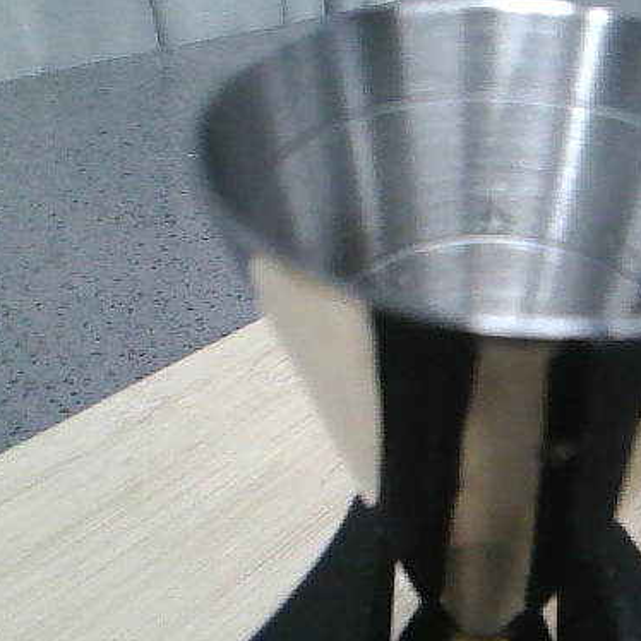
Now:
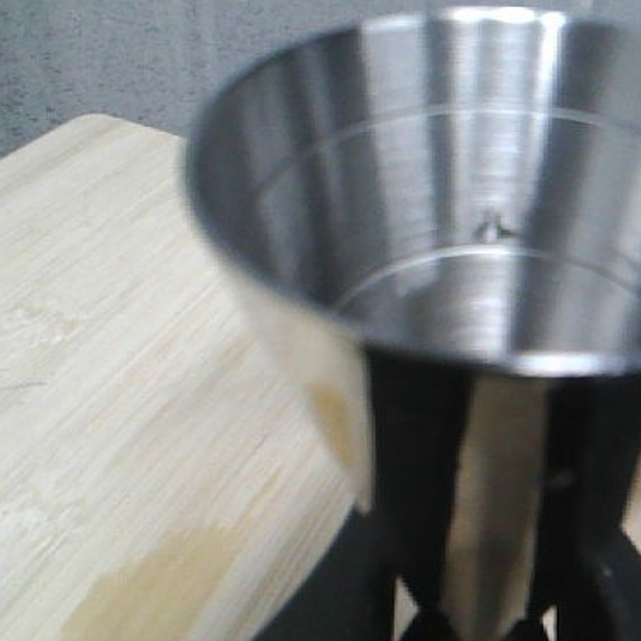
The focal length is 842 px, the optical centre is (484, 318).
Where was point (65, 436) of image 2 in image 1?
hidden
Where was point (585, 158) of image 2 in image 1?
moved
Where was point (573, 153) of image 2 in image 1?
moved
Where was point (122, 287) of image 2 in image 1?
hidden
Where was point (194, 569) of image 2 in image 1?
out of view
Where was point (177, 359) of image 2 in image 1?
hidden
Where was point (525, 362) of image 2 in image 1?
moved
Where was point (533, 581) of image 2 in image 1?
on the gripper
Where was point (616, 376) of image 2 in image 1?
on the gripper
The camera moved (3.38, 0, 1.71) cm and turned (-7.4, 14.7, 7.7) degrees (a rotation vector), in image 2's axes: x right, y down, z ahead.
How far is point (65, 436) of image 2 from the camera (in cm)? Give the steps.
Same point in image 1: hidden, so can't triangulate
Depth by eye ≈ 19.3 cm
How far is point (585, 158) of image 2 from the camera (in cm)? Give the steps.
Same point in image 1: it moved, so can't triangulate
Depth by eye ≈ 11.4 cm
